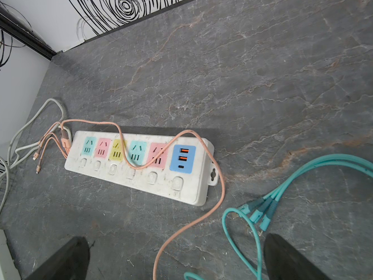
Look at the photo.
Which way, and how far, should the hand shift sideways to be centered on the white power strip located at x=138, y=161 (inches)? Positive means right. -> -2.1
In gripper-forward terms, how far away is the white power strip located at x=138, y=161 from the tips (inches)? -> 7.1
